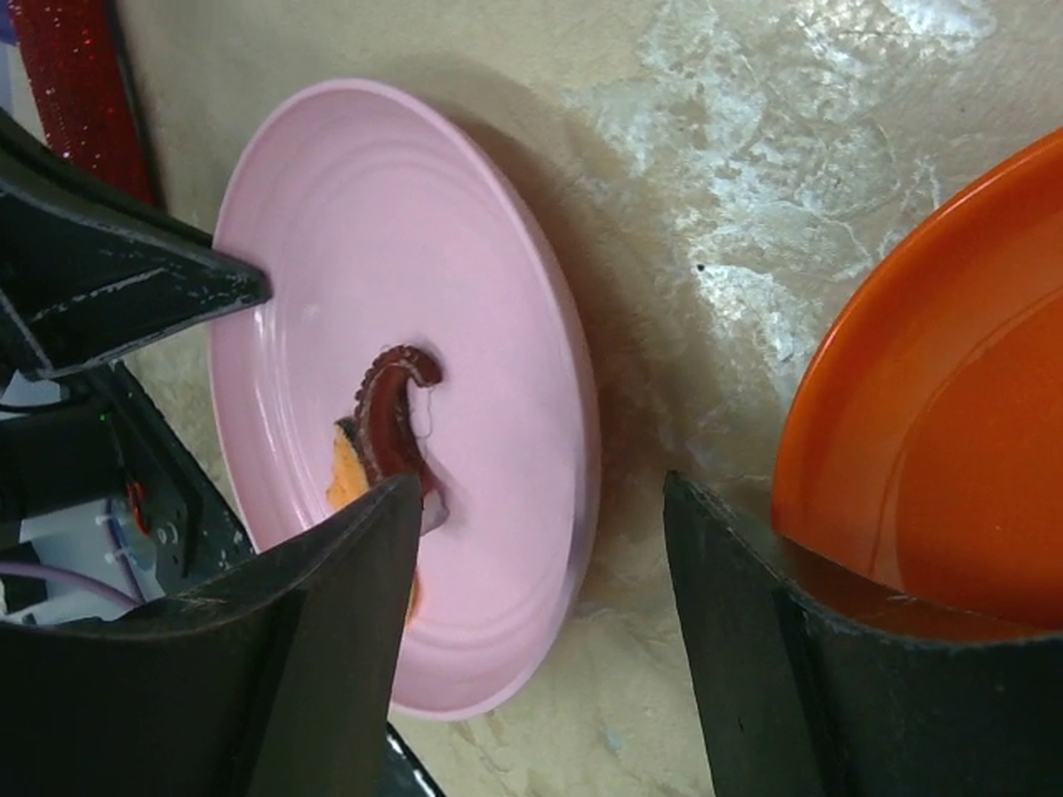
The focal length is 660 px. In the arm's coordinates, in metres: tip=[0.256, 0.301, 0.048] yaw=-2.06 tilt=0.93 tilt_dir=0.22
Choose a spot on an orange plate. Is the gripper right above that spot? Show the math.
Orange plate: at (920, 464)
Spot straight below the gripper: (630, 453)
Error right in the picture ≈ 0.071 m
Error up in the picture ≈ 0.013 m
Picture right, in the arm's axes = (cos(yaw), sin(yaw)) = (cos(-2.06), sin(-2.06)) = (-0.470, -0.883)
Picture up, in the arm's axes = (-sin(yaw), cos(yaw)) = (0.883, -0.470)
Move = error right · picture right + error up · picture up = 0.071 · (-0.470, -0.883) + 0.013 · (0.883, -0.470) = (-0.022, -0.069) m
New position = tip + move = (0.256, 0.301) + (-0.022, -0.069) = (0.234, 0.232) m
Distance to move = √((-0.022)² + (-0.069)²) = 0.072 m
Lined up (within 0.02 m)? 0.072 ≥ 0.02, so no
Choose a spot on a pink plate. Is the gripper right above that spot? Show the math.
Pink plate: at (389, 233)
Spot straight below the gripper: (630, 453)
Error right in the picture ≈ -0.086 m
Error up in the picture ≈ 0.060 m
Picture right, in the arm's axes = (cos(yaw), sin(yaw)) = (cos(-2.06), sin(-2.06)) = (-0.470, -0.883)
Picture up, in the arm's axes = (-sin(yaw), cos(yaw)) = (0.883, -0.470)
Move = error right · picture right + error up · picture up = -0.086 · (-0.470, -0.883) + 0.060 · (0.883, -0.470) = (0.093, 0.048) m
New position = tip + move = (0.256, 0.301) + (0.093, 0.048) = (0.349, 0.349) m
Distance to move = √(0.093² + 0.048²) = 0.105 m
Lined up (within 0.02 m)? 0.105 ≥ 0.02, so no
